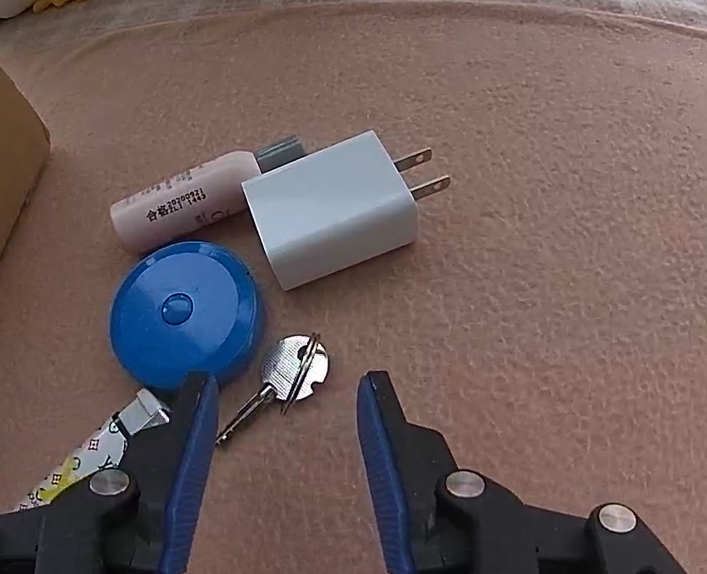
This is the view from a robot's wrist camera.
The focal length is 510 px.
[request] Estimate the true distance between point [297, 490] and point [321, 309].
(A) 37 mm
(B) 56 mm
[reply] (B)
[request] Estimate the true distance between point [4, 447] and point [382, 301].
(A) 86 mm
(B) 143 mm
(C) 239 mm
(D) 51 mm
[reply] (B)
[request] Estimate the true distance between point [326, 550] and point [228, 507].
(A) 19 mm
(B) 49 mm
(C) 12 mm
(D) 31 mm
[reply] (D)
